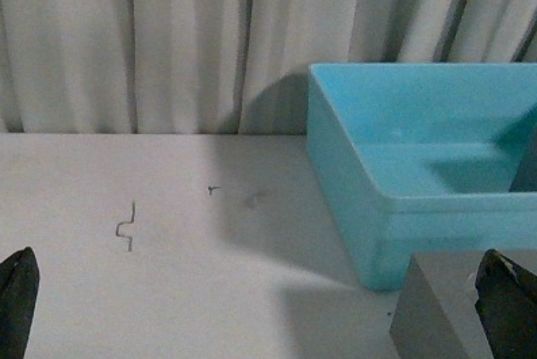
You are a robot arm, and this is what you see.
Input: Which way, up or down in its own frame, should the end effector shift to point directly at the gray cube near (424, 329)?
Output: down
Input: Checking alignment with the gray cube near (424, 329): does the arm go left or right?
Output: right
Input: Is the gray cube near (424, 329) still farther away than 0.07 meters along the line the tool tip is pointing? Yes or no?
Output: yes
